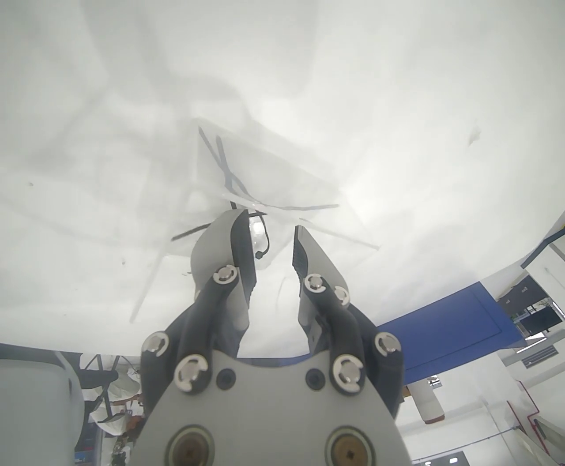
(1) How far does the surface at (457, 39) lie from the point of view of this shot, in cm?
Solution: roughly 7.8cm
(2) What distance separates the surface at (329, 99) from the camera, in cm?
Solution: roughly 8.8cm
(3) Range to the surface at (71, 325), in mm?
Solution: roughly 175mm
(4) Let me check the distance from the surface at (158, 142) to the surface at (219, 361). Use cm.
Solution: roughly 8.5cm
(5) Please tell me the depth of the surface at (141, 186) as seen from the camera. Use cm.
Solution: roughly 9.7cm
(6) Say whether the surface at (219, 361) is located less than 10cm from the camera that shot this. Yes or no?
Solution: yes
